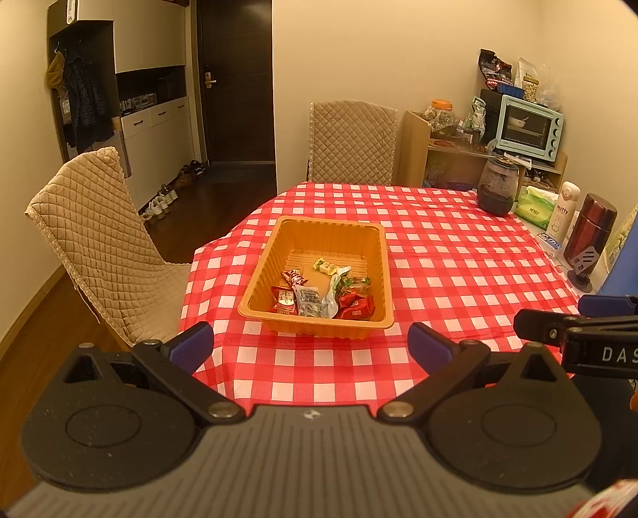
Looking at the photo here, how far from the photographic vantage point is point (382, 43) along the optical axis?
1.27 metres

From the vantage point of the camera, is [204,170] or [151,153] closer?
[151,153]

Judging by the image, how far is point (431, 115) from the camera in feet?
4.39

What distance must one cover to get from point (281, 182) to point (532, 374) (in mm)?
1771

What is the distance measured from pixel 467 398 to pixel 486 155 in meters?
1.49

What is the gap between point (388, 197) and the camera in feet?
2.79

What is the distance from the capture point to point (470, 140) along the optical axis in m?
1.25

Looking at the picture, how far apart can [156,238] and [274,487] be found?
7.614 feet

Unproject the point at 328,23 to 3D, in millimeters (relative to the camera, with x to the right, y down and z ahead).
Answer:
(96, -1203, 1229)

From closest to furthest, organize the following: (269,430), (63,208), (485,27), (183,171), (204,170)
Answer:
1. (269,430)
2. (63,208)
3. (485,27)
4. (183,171)
5. (204,170)

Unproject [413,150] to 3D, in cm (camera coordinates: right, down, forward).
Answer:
(52.5, -51.2, 139.1)

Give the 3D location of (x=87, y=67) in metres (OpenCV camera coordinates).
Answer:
(-1.589, -1.310, 1.343)

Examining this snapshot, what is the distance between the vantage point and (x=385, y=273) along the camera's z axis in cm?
46.6

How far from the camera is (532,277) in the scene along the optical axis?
540 mm

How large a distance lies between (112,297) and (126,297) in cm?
7.4

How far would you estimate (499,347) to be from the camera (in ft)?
1.31

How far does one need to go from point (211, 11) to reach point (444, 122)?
9.290 feet

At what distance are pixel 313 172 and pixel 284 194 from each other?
65.6 centimetres

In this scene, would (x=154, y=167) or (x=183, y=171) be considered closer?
(x=154, y=167)

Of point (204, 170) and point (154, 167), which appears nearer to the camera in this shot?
point (154, 167)

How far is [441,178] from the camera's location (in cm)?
162.6

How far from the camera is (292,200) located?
818mm

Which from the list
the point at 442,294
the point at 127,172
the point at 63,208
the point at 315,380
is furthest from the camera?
the point at 127,172
